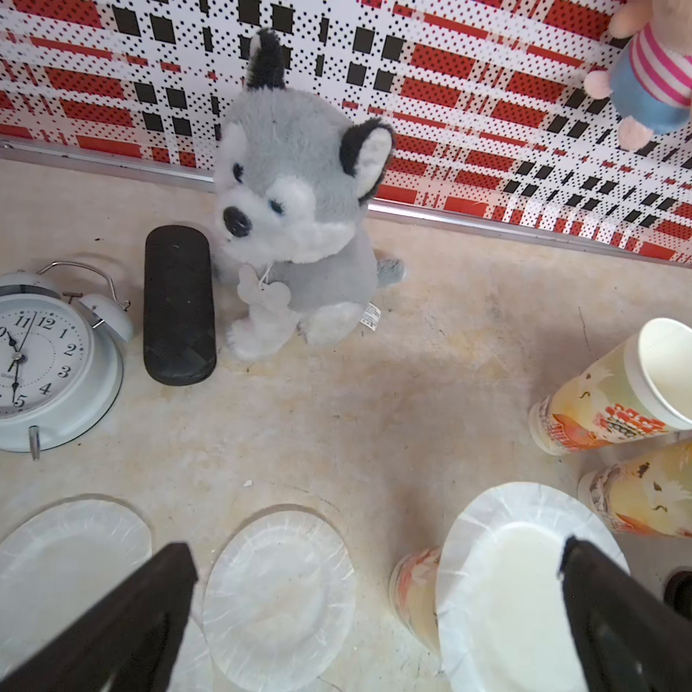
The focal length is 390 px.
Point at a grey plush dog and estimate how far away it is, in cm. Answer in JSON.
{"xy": [299, 174], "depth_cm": 24.9}
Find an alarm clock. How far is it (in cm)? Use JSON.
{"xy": [26, 364], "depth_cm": 30.4}
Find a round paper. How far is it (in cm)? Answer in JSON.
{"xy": [279, 592], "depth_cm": 32.3}
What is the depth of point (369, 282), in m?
0.400
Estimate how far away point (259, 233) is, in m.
0.268
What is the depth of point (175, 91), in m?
0.424
